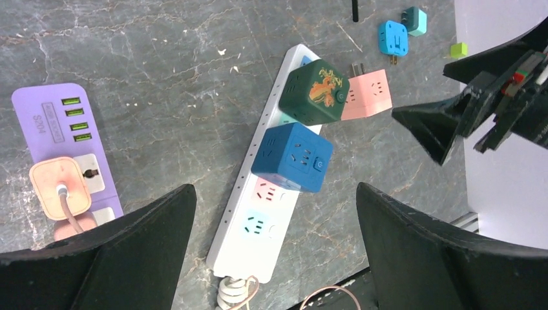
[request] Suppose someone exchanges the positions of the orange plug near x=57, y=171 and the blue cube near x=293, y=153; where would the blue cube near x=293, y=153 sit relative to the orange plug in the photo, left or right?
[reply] left
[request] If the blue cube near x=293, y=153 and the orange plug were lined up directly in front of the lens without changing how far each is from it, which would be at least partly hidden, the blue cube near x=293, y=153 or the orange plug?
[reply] the blue cube
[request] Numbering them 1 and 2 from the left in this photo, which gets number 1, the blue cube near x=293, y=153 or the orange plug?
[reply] the orange plug
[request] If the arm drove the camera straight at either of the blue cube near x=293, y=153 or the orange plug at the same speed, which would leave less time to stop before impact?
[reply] the orange plug
